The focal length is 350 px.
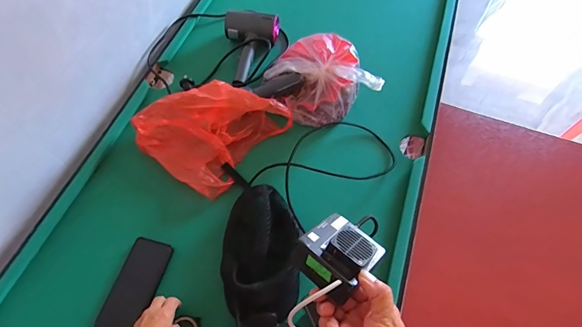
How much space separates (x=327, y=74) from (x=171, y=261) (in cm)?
49.6

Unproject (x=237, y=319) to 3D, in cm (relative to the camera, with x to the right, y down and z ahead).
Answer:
(-8.4, 24.5, 54.3)

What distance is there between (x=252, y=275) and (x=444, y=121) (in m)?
0.621

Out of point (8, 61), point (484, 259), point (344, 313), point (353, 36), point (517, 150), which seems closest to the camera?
point (344, 313)

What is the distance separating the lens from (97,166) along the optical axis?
0.724 meters

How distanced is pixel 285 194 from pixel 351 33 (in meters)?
0.839

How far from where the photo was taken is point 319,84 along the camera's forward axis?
29.88 inches

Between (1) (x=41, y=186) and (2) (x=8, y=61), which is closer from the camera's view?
(2) (x=8, y=61)

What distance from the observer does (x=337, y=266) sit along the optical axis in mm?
339

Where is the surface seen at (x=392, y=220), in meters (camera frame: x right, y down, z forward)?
(0.193, 0.109, 0.665)

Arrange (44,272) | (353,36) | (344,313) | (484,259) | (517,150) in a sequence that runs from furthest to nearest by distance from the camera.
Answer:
(353,36)
(517,150)
(484,259)
(44,272)
(344,313)

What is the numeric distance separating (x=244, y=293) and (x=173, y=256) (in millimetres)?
168

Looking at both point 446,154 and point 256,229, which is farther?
point 446,154

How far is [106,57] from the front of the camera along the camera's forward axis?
73.5 centimetres

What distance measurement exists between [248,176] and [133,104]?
33.7 cm

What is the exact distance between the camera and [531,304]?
655 millimetres

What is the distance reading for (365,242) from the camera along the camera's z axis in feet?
1.179

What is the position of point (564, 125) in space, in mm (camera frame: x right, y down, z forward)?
(1203, -168, 1536)

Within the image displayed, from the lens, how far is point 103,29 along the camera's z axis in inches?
28.15

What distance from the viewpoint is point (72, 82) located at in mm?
665

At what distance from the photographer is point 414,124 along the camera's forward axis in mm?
782

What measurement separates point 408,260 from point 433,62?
491 millimetres
